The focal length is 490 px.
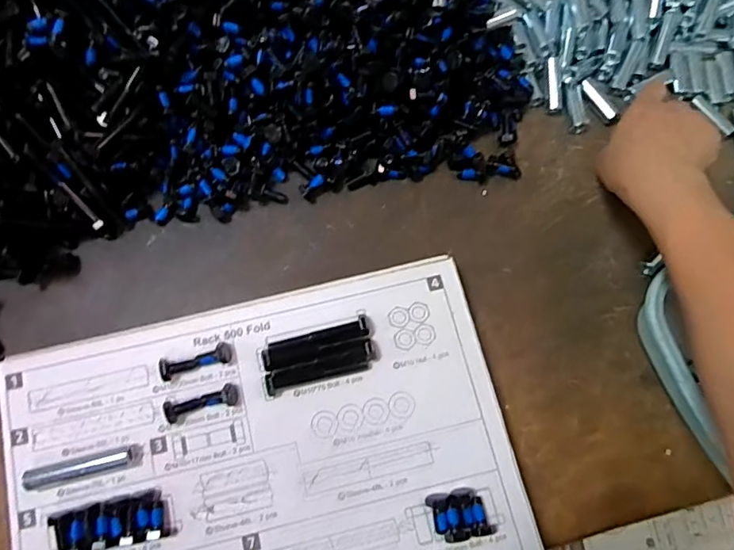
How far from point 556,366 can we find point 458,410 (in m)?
0.107

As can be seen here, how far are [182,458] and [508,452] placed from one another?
0.807ft

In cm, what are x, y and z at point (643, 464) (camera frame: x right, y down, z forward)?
(22.7, 15.6, 39.6)

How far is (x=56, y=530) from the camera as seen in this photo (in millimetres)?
331

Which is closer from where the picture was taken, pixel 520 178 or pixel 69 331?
pixel 69 331

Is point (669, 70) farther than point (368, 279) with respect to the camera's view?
Yes

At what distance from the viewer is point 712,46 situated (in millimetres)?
514

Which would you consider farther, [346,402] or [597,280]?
[597,280]

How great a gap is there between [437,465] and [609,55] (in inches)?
16.53

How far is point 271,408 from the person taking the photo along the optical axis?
371 millimetres

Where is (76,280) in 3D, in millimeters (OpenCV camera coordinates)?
(-259, 6, 429)

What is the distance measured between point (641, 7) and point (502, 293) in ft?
1.086

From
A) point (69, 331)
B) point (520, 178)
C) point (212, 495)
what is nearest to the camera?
point (212, 495)

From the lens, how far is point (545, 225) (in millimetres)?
452

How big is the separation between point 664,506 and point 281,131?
451 millimetres

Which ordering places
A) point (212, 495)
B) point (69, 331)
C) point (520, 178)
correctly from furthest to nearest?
point (520, 178) > point (69, 331) > point (212, 495)

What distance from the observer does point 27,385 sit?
1.209ft

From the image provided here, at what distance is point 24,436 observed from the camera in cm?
35.8

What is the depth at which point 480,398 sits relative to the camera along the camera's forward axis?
1.229 feet

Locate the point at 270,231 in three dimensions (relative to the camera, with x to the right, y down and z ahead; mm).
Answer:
(-89, -40, 449)

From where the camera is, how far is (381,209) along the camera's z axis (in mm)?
458

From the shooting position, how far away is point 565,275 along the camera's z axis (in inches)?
17.34

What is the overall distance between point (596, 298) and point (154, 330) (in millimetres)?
380
